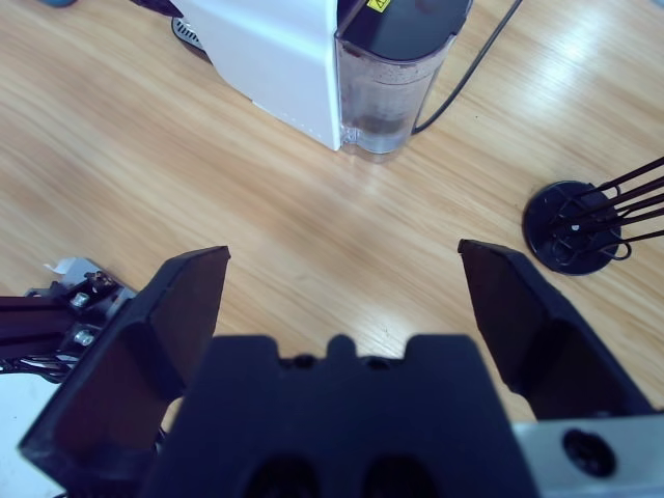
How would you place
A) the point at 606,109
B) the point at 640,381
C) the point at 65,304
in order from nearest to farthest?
the point at 65,304 < the point at 640,381 < the point at 606,109

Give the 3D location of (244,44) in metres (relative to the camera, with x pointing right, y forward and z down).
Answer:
(-0.087, 0.276, -0.197)

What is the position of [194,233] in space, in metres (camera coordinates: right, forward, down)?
(-0.175, 0.369, -0.035)

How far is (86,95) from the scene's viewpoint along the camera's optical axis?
39.3cm

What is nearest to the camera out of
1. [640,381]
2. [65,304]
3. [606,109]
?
[65,304]

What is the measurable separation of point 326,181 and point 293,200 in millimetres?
47

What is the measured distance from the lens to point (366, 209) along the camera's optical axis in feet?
1.21

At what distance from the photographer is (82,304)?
320 millimetres

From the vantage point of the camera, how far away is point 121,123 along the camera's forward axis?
0.39 metres

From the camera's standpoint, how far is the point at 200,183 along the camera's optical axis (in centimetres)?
37.6

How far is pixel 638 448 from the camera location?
0.04 metres

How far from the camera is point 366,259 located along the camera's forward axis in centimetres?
36.1

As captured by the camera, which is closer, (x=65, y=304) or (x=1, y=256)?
(x=65, y=304)

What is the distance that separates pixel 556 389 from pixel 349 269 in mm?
290

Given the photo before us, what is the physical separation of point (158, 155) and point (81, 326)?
0.21 m

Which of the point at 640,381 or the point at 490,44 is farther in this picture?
the point at 490,44

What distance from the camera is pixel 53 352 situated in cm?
28.3

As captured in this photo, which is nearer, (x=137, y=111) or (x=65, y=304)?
(x=65, y=304)

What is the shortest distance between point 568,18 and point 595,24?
0.122 feet

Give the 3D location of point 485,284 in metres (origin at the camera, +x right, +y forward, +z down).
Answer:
(0.049, 0.104, 0.007)

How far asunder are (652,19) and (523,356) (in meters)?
0.60

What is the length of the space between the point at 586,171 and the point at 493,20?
22.6 cm

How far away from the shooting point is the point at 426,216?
0.36 metres
